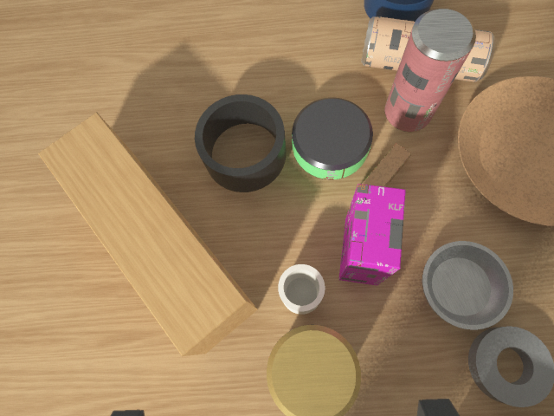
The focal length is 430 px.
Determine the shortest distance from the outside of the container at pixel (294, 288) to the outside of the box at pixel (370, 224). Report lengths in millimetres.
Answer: 19 millimetres
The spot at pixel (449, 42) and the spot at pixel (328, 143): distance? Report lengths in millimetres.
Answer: 144 millimetres
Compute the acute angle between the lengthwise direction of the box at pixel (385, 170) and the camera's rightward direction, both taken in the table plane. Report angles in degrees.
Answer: 49°
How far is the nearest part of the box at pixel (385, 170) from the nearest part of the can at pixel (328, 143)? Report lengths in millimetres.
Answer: 14 millimetres
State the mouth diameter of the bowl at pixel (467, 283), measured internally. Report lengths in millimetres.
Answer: 75 millimetres
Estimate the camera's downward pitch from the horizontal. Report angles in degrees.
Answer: 72°
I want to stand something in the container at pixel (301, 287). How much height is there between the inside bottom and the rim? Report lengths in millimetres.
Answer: 47 millimetres
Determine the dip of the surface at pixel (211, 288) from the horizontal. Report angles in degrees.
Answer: 0°
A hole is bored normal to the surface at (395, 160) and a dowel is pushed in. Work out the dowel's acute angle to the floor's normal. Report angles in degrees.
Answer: 0°
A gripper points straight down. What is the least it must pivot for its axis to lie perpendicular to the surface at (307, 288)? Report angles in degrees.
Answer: 0°
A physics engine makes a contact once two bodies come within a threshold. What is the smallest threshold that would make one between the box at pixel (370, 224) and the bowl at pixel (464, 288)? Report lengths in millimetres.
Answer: 38 millimetres
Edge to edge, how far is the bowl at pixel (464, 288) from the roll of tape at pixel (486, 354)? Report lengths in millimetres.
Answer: 5 millimetres
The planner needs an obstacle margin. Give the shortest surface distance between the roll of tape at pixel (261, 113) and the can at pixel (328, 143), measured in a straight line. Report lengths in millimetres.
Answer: 7 millimetres
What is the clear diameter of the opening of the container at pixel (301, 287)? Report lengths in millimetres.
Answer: 32 millimetres
